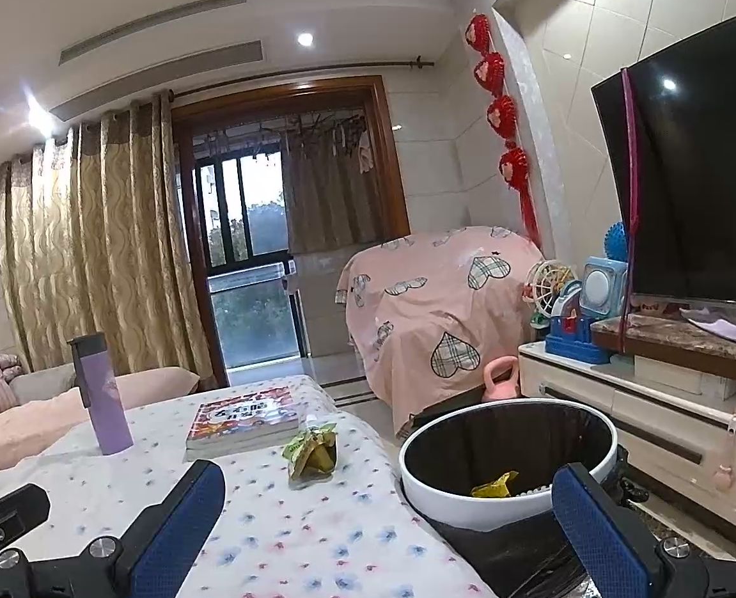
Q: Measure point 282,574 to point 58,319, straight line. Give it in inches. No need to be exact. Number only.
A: 110
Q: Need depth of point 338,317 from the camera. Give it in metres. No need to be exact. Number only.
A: 3.84
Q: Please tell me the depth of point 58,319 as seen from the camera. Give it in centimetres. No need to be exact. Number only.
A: 210
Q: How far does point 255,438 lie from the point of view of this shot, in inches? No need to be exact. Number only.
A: 19
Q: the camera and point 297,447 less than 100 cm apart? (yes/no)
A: yes
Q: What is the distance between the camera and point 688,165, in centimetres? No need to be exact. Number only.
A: 75
